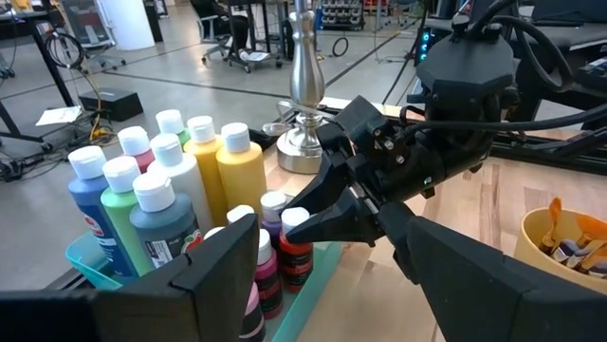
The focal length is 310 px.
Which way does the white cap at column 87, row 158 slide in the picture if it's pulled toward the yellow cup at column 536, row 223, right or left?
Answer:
right
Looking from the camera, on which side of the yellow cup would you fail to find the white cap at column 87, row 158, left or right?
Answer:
right
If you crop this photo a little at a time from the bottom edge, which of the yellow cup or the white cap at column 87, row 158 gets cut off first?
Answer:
the yellow cup
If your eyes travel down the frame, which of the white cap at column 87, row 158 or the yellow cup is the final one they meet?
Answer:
the yellow cup
